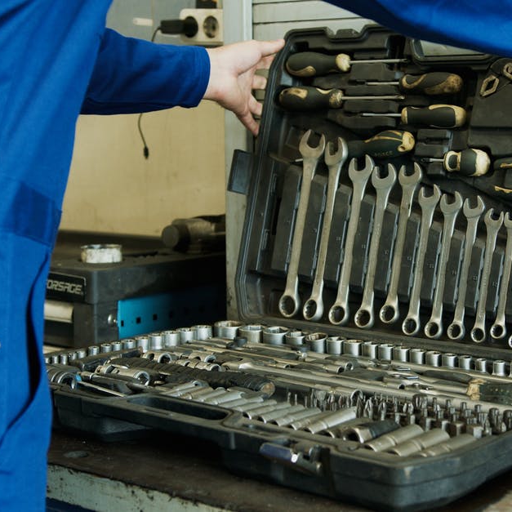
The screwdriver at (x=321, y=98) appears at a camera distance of 1.64 metres.
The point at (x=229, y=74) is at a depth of 1.59 metres.
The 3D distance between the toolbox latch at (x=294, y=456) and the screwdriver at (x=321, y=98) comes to 0.62 metres.
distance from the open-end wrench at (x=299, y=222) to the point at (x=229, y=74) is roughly 0.20 metres
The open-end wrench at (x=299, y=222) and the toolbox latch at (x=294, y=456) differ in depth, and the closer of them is the toolbox latch.
